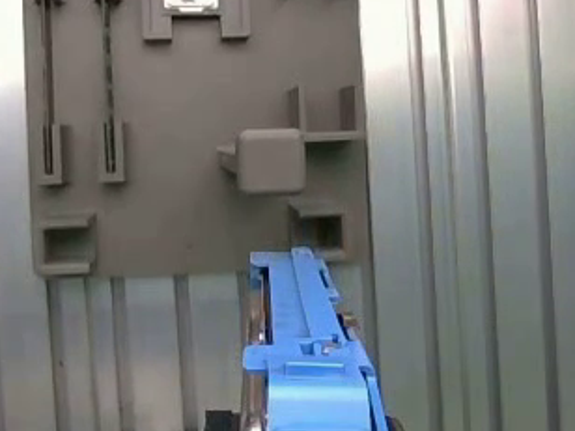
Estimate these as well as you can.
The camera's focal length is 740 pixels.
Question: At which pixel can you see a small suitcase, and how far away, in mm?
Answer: I can't tell, because I don't see any small suitcase.

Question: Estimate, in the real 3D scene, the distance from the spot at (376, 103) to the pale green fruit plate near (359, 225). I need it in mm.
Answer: The camera can't see the pale green fruit plate from here.

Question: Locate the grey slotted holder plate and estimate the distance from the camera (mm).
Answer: (191, 109), 449 mm

